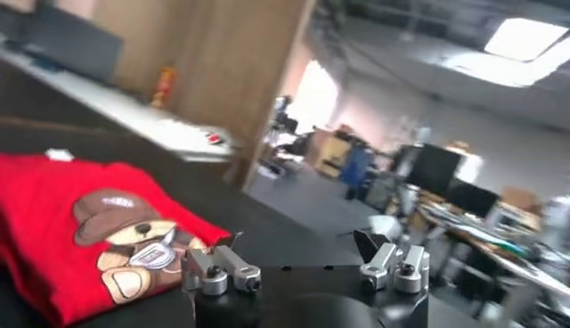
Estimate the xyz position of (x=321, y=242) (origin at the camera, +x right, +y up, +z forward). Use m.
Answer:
(0.057, -0.123, 0.487)

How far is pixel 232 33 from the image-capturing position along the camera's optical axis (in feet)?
5.080

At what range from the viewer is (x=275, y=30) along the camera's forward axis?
1.472 metres

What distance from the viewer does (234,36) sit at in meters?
1.547

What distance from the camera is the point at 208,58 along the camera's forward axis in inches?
63.06

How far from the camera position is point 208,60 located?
1.603 meters

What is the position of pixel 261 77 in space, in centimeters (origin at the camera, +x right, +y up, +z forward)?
(-13.1, 47.5, 152.1)

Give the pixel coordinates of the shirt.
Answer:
(61, 241)

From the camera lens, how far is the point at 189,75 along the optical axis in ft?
5.321

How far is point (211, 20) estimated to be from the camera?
1590 millimetres
